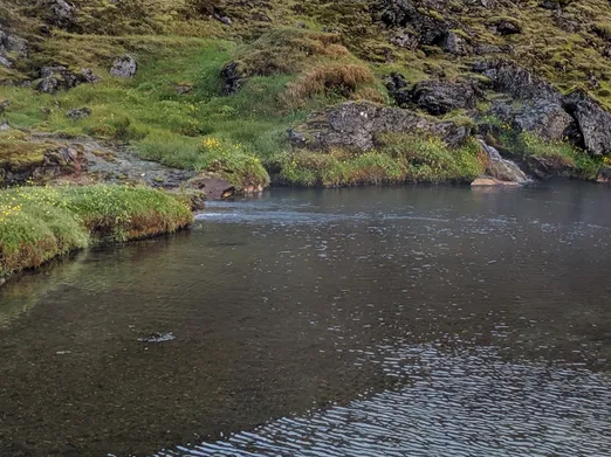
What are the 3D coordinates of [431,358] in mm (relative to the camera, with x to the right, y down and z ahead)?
(3534, 3546, 24378)

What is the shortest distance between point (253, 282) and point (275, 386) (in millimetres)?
10732

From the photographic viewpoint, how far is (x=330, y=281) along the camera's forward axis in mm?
33100

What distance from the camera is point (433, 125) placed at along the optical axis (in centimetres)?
6647

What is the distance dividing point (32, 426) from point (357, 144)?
4631cm

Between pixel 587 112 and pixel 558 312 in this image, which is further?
pixel 587 112

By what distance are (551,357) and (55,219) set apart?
2177 centimetres

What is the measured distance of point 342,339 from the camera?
26.1m

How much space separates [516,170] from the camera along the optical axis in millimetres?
67009

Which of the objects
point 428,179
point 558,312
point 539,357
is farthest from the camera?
point 428,179

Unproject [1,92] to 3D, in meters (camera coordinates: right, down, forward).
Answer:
(-22.42, -10.27, 66.13)

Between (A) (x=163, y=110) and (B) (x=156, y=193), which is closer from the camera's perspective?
(B) (x=156, y=193)

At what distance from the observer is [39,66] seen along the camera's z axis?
72.1 meters

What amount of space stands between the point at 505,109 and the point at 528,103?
210 cm

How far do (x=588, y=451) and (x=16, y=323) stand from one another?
1716 cm

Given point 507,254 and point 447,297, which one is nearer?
point 447,297

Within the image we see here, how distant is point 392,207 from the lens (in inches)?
2024

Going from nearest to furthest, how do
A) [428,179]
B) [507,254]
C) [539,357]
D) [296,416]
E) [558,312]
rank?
1. [296,416]
2. [539,357]
3. [558,312]
4. [507,254]
5. [428,179]

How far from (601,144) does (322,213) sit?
3271 centimetres

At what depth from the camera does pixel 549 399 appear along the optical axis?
21.1 m

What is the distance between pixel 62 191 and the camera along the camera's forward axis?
1634 inches

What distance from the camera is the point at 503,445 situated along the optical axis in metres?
18.3

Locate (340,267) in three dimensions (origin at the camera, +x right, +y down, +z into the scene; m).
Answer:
(1.46, 1.49, 35.41)
